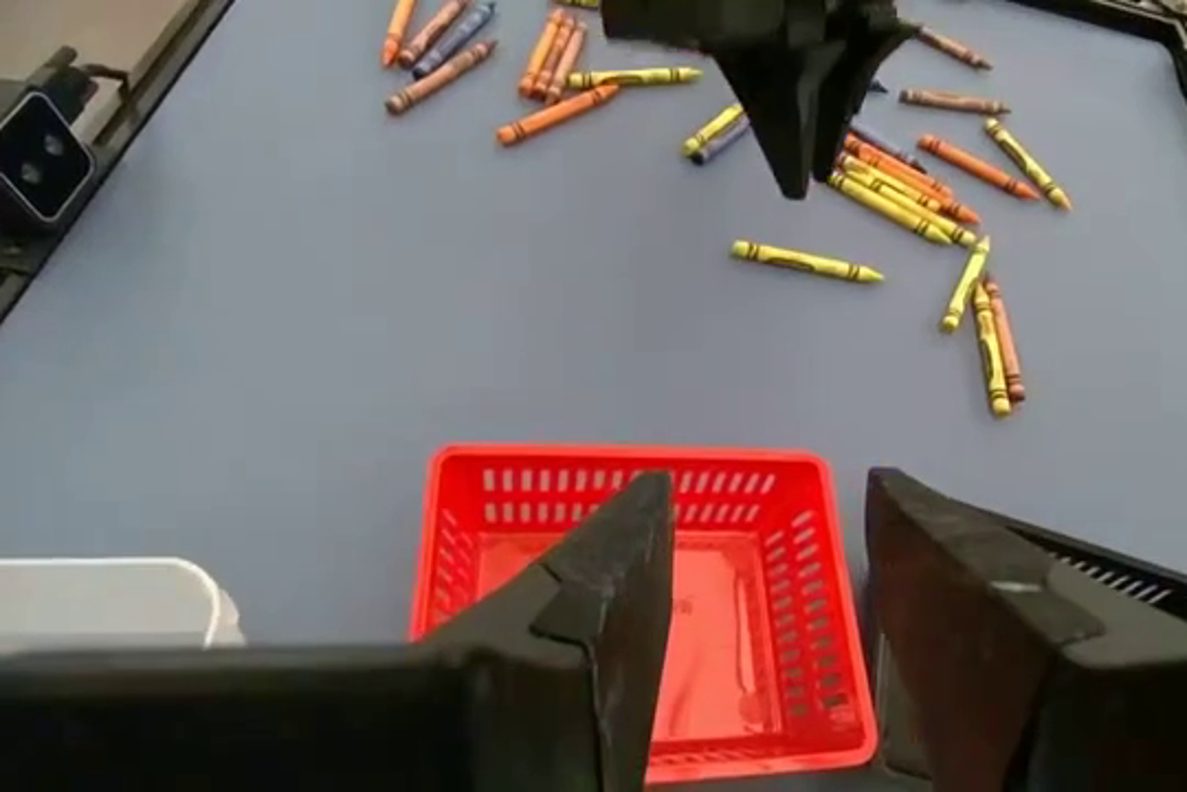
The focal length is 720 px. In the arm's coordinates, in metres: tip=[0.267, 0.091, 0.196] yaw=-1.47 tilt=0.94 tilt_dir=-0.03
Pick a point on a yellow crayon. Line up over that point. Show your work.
Yellow crayon: at (794, 260)
Spot straight below the gripper: (631, 718)
Gap right in the picture: about 0.079 m
Gap up in the picture: about 0.243 m
Picture right, in the arm's axes = (cos(yaw), sin(yaw)) = (cos(-1.47), sin(-1.47)) = (0.101, -0.995)
Picture up, in the arm's axes = (-sin(yaw), cos(yaw)) = (0.995, 0.101)
Move = gap right * picture right + gap up * picture up = 0.079 * (0.101, -0.995) + 0.243 * (0.995, 0.101) = (0.250, -0.054) m
New position = tip + move = (0.267, 0.091) + (0.250, -0.054) = (0.517, 0.037) m
Distance to move = sqrt(0.250^2 + (-0.054)^2) = 0.256 m
Lined up before the move (within 0.02 m)? 0.256 >= 0.02, so no
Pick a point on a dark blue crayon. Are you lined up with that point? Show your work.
Dark blue crayon: at (447, 42)
Spot straight below the gripper: (631, 718)
Gap right in the picture: about -0.139 m
Gap up in the picture: about 0.382 m
Picture right, in the arm's axes = (cos(yaw), sin(yaw)) = (cos(-1.47), sin(-1.47)) = (0.101, -0.995)
Picture up, in the arm's axes = (-sin(yaw), cos(yaw)) = (0.995, 0.101)
Move = gap right * picture right + gap up * picture up = -0.139 * (0.101, -0.995) + 0.382 * (0.995, 0.101) = (0.366, 0.177) m
New position = tip + move = (0.267, 0.091) + (0.366, 0.177) = (0.633, 0.268) m
Distance to move = sqrt(0.366^2 + 0.177^2) = 0.407 m
Lined up (within 0.02 m)? 0.407 >= 0.02, so no
